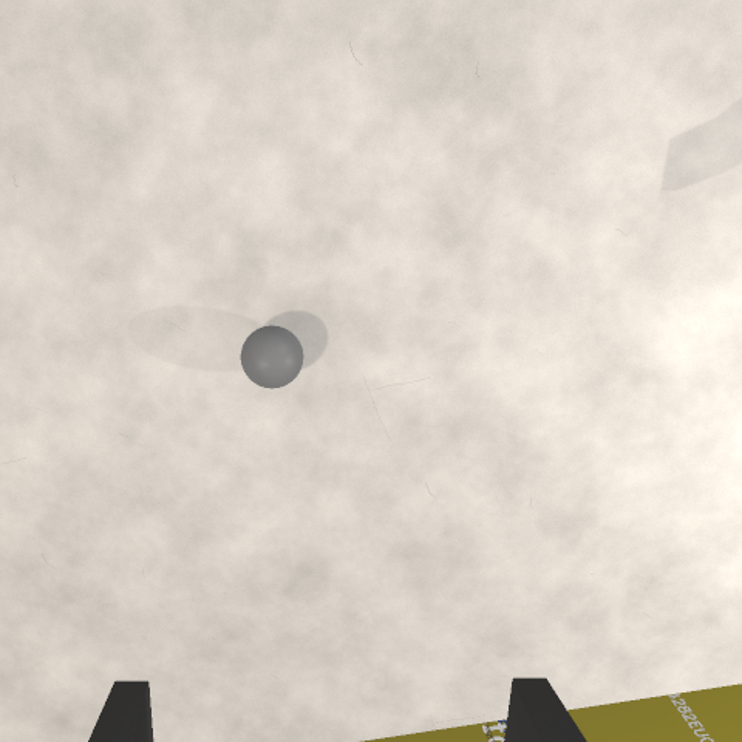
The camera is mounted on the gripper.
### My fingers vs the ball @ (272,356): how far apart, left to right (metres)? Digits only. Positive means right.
-0.015

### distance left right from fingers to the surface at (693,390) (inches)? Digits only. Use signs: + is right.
11.2

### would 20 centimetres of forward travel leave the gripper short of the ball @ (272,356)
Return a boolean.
True

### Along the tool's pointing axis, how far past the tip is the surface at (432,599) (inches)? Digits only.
12.8

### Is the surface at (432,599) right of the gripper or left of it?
right

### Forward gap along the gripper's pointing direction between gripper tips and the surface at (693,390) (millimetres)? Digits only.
318

